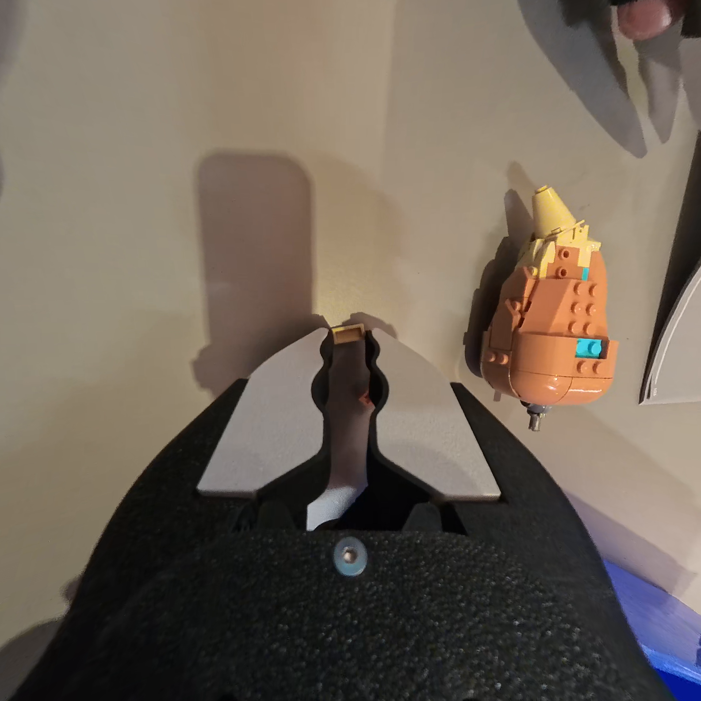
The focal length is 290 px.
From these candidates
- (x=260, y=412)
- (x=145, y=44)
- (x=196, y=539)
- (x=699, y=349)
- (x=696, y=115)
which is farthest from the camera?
(x=699, y=349)

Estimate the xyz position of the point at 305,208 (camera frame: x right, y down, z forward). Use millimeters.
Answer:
(-21, -65, 135)

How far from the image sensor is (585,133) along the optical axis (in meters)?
0.154

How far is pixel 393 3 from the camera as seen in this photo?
0.126 metres

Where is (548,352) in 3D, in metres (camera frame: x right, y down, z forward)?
(0.081, 0.001, 0.121)

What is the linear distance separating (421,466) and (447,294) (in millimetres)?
110

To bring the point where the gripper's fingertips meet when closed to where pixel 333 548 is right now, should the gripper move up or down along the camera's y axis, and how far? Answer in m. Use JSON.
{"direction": "down", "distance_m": 0.043}

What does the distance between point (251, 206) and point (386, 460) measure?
12.1 cm

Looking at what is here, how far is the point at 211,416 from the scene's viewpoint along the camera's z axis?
8.1cm

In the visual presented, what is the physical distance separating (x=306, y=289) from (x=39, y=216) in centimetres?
10.8

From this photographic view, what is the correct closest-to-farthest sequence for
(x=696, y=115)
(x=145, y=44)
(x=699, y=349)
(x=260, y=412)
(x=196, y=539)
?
(x=196, y=539), (x=260, y=412), (x=145, y=44), (x=696, y=115), (x=699, y=349)

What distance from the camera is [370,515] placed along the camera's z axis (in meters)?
0.171

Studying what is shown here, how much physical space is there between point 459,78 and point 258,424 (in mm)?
175

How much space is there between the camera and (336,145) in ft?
0.436

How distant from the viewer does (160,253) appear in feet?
0.417

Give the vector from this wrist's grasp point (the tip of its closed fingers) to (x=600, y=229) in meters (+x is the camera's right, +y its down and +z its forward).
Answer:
(0.142, -0.061, 0.023)

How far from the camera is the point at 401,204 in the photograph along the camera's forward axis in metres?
0.143

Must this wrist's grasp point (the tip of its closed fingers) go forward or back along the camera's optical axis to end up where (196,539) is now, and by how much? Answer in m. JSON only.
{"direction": "back", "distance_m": 0.089}

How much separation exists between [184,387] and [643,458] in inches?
11.79

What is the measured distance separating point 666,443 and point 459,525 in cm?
25.5

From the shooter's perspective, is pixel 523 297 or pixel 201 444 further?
pixel 523 297

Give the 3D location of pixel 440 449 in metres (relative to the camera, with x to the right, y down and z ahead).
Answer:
(0.023, 0.025, 0.074)

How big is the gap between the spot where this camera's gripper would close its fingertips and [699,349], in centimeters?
23.4

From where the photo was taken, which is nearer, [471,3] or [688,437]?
[471,3]

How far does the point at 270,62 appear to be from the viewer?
0.400 feet

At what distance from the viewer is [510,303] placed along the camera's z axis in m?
0.135

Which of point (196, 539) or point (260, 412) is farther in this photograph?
point (260, 412)
